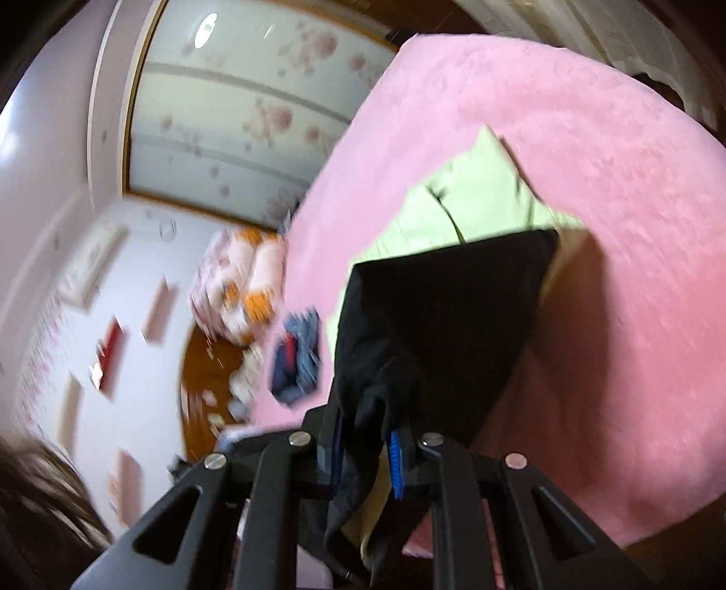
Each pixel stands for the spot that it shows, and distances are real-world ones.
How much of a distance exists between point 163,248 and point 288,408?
1.957 meters

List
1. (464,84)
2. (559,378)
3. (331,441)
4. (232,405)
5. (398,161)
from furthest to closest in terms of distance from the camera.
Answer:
1. (232,405)
2. (398,161)
3. (464,84)
4. (559,378)
5. (331,441)

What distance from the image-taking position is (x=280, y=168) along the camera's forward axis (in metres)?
2.103

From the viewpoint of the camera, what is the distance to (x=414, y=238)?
45.2 centimetres

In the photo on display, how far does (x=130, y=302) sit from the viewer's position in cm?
153.0

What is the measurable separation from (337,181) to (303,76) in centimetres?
118.9

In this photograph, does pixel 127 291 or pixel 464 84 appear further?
pixel 127 291

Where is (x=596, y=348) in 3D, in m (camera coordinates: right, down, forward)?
(0.198, 0.031, 0.176)

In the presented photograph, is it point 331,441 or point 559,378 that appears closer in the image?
point 331,441

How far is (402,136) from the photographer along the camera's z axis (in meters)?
0.661

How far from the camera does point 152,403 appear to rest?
4.396ft

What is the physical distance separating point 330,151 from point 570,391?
2.361m

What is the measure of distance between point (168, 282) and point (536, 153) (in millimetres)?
2332

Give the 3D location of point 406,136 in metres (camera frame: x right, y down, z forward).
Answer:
(0.111, -0.471, 0.640)

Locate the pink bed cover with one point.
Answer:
(613, 182)

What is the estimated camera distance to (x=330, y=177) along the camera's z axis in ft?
4.175

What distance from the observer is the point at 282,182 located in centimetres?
223.0

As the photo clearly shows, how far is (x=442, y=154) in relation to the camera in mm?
479
